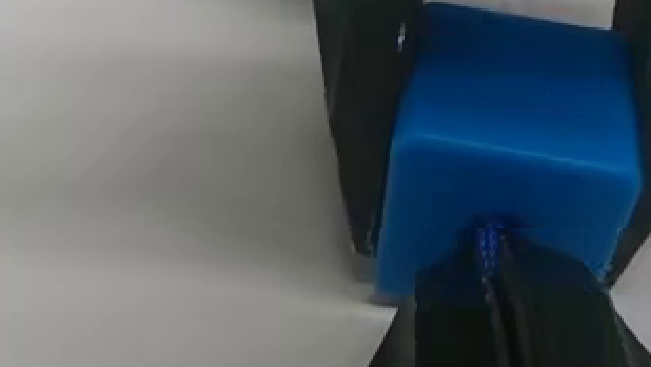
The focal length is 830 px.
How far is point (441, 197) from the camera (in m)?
0.095
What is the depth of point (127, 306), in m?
0.110
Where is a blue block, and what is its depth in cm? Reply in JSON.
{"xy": [510, 144], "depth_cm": 9.2}
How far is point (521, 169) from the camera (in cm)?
9.2
